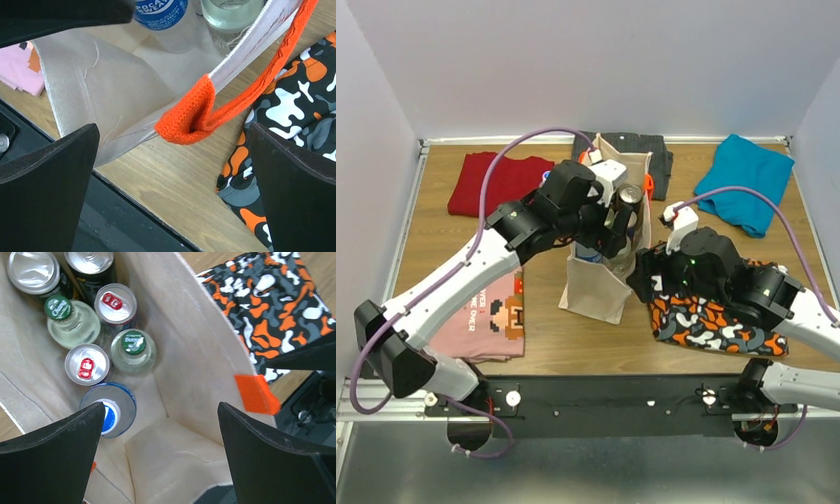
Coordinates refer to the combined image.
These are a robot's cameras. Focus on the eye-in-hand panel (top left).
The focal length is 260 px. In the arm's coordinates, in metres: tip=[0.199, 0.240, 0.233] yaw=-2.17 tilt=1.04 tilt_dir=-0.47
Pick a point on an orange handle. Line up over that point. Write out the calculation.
Orange handle: pixel (187, 117)
Going straight down, the gripper lands at: (171, 129)
Error right in the picture: about 0.012 m
Error up in the picture: about 0.005 m
Picture right, in the arm's axes = (cos(yaw), sin(yaw)) = (cos(-2.17), sin(-2.17)) = (-0.564, -0.826)
Picture up, in the arm's axes = (-sin(yaw), cos(yaw)) = (0.826, -0.564)
Move = error right * picture right + error up * picture up = 0.012 * (-0.564, -0.826) + 0.005 * (0.826, -0.564) = (-0.003, -0.013) m
Target = tip + move = (0.199, 0.240) + (-0.003, -0.013) = (0.196, 0.227) m
Distance to move = sqrt((-0.003)^2 + (-0.013)^2) = 0.013 m
Lined up before the move (within 0.02 m)? 0.013 < 0.02, so yes
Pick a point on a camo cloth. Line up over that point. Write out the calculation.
Camo cloth: pixel (316, 107)
Going straight down, the gripper lands at: (171, 129)
Error right in the picture: about 0.129 m
Error up in the picture: about 0.030 m
Picture right, in the arm's axes = (cos(yaw), sin(yaw)) = (cos(-2.17), sin(-2.17)) = (-0.564, -0.826)
Picture up, in the arm's axes = (-sin(yaw), cos(yaw)) = (0.826, -0.564)
Move = error right * picture right + error up * picture up = 0.129 * (-0.564, -0.826) + 0.030 * (0.826, -0.564) = (-0.048, -0.123) m
Target = tip + move = (0.199, 0.240) + (-0.048, -0.123) = (0.151, 0.117) m
Distance to move = sqrt((-0.048)^2 + (-0.123)^2) = 0.132 m
Lined up before the move (within 0.02 m)? 0.132 >= 0.02, so no
